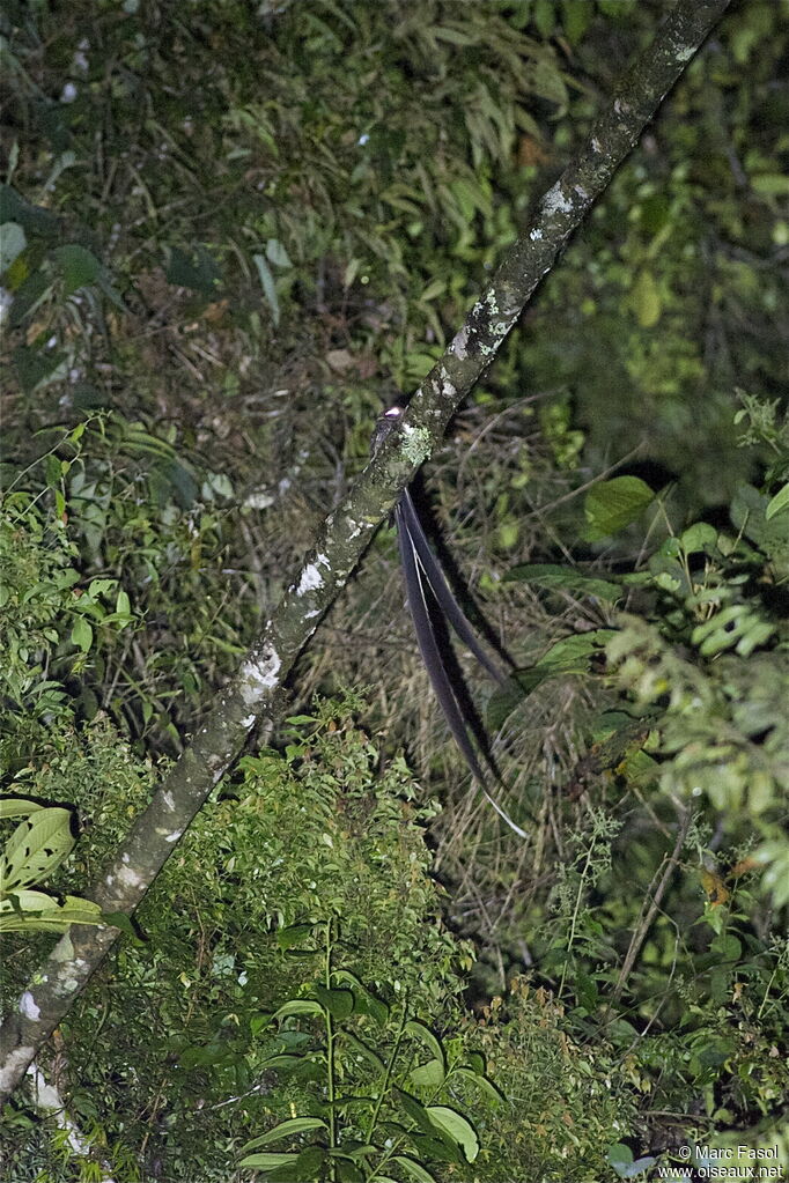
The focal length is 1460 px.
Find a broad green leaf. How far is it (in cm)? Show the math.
Location: (546, 668)
Opposite edges: (486, 715), (612, 628)
Apparent span = √((612 - 486)² + (715 - 628)²) = 153 px
Actual span ≈ 24.0 cm
Depth = focal length · actual span / apparent span = 1460 · 24.0 / 153 = 229.0 cm
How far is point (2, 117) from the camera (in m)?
2.872
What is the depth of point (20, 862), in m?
1.969
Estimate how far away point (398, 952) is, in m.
1.951
